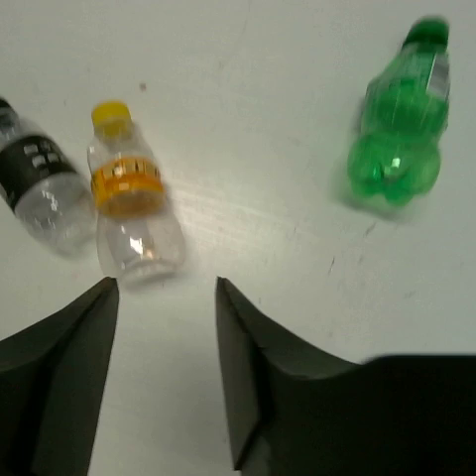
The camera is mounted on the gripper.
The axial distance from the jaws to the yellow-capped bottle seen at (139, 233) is 128mm.
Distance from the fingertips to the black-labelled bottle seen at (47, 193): 177mm.
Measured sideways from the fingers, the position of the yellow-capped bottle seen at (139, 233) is 30mm left.
